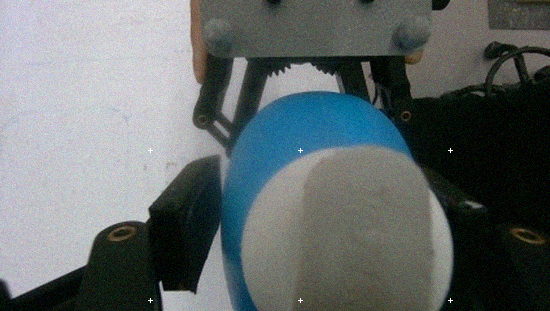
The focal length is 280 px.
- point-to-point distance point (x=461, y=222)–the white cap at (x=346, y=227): 32 mm
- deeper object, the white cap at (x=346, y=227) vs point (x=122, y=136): point (x=122, y=136)
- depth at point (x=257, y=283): 60 mm
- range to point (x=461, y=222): 67 mm
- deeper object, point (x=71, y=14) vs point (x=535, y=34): point (x=535, y=34)
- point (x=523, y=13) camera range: 1086 mm
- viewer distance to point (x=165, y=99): 393 mm
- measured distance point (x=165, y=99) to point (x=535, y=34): 1390 mm
